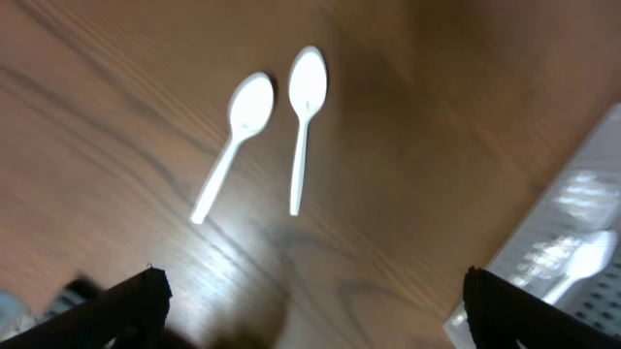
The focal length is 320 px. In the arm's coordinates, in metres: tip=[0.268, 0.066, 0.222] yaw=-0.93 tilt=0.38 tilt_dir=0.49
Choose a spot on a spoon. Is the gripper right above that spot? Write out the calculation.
Spoon: at (250, 105)
Spot straight below the gripper: (298, 188)
Offset right in the picture: about -0.049 m
Offset up in the picture: about 0.086 m
Picture right, in the arm's axes = (cos(yaw), sin(yaw)) = (cos(-0.93), sin(-0.93)) = (0.598, -0.802)
Picture up, in the arm's axes = (-sin(yaw), cos(yaw)) = (0.802, 0.598)
Move = offset right * picture right + offset up * picture up = -0.049 * (0.598, -0.802) + 0.086 * (0.802, 0.598) = (0.040, 0.091) m
New position = tip + move = (0.268, 0.066) + (0.040, 0.091) = (0.308, 0.157) m
Distance to move = sqrt(0.040^2 + 0.091^2) = 0.099 m
Lined up (within 0.02 m)? 0.099 >= 0.02, so no
